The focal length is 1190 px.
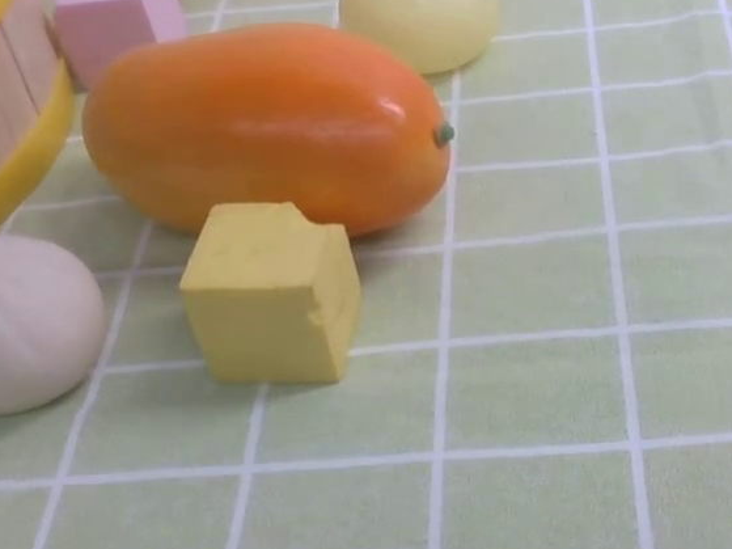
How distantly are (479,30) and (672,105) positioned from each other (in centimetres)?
7.4

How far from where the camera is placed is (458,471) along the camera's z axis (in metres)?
0.282

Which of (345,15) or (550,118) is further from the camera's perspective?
(345,15)

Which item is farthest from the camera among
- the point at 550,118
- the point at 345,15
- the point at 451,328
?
the point at 345,15

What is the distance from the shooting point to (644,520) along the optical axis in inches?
10.24

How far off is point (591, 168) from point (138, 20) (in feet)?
0.568

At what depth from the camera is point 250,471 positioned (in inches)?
11.66

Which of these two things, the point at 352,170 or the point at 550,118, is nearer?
the point at 352,170

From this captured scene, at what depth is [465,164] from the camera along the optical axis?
0.374 meters

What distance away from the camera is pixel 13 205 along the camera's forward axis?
400mm

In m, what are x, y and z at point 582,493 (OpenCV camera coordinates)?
(0.050, 0.051, 0.270)

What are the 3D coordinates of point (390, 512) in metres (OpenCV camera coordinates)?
(0.006, 0.056, 0.277)

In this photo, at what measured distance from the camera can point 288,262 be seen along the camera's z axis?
30.2 cm

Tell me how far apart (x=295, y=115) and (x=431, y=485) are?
0.358 ft

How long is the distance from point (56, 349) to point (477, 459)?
0.377 ft

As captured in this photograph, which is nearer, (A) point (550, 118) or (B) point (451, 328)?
(B) point (451, 328)

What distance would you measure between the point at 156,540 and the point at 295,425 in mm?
44

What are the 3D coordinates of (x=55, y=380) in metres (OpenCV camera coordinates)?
(-0.081, 0.028, 0.320)

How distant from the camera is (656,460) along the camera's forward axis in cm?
27.2

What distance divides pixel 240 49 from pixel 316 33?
22 mm

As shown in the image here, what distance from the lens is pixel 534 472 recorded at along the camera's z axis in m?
0.277

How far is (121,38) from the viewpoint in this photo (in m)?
0.433

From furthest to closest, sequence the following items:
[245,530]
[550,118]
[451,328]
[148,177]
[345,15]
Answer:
[345,15], [550,118], [148,177], [451,328], [245,530]
